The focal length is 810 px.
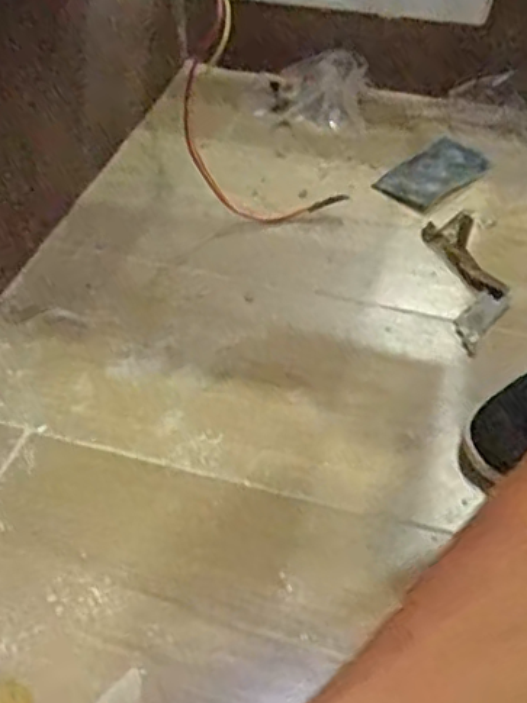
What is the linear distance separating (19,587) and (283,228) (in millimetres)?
403

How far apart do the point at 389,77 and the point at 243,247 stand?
0.31 metres

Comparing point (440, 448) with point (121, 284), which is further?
point (121, 284)

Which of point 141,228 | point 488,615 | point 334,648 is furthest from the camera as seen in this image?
point 141,228

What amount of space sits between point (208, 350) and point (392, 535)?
0.21 metres

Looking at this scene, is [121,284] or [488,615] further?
[121,284]

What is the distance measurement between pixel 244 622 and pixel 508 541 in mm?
203

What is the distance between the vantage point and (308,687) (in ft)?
1.51

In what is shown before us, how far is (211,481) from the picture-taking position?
0.56 meters

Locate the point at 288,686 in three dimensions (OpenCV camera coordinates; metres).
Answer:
(0.014, 0.190, 0.459)

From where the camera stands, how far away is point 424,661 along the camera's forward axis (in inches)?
12.67

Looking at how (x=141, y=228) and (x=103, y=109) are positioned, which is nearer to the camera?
(x=141, y=228)

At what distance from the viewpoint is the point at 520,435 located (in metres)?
0.55

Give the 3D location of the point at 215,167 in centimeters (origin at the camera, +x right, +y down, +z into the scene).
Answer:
(-4.8, -18.6, 82.2)

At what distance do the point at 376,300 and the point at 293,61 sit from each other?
1.297 feet

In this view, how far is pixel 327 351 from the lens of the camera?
639 millimetres

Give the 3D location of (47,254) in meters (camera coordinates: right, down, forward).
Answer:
(-0.193, -0.087, 0.726)

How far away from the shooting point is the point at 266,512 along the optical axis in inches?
21.25

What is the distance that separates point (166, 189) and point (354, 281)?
21.9 cm

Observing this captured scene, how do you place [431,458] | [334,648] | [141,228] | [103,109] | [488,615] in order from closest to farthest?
1. [488,615]
2. [334,648]
3. [431,458]
4. [141,228]
5. [103,109]

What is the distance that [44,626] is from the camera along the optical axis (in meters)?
0.48

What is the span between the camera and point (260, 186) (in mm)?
810

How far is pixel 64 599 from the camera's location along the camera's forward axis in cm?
49.4
